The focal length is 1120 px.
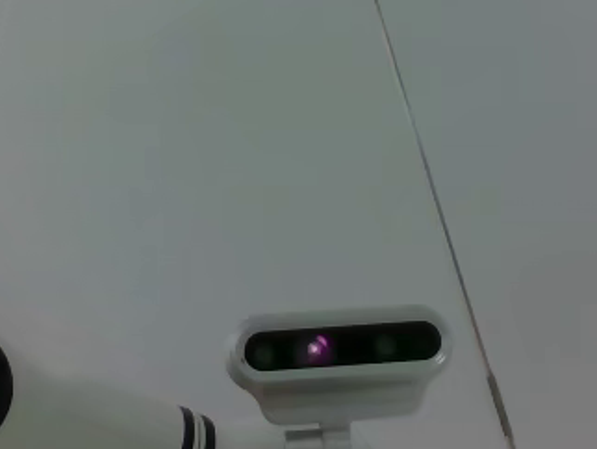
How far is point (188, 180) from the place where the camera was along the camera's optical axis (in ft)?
2.777

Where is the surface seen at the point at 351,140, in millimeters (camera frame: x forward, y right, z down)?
(840, 40, -63)

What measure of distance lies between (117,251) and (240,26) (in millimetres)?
194

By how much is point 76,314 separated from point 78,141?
130mm

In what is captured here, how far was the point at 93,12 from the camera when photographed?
85.3cm

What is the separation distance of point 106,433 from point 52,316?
0.340m

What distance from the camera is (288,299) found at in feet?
2.754

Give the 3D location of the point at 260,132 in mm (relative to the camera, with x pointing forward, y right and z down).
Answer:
(844, -29, -69)

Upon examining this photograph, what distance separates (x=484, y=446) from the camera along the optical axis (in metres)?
0.829

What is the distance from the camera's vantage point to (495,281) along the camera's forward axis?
32.73 inches

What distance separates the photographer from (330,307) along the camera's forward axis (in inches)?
32.98

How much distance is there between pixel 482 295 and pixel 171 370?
0.237 meters

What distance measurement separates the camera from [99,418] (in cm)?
52.0

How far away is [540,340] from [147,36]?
1.216 ft

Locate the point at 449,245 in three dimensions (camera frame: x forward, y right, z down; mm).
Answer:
(835, 112, 16)

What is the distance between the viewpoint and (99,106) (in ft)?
2.793

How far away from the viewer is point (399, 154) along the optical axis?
0.837 m

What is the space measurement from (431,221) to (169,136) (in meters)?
0.207
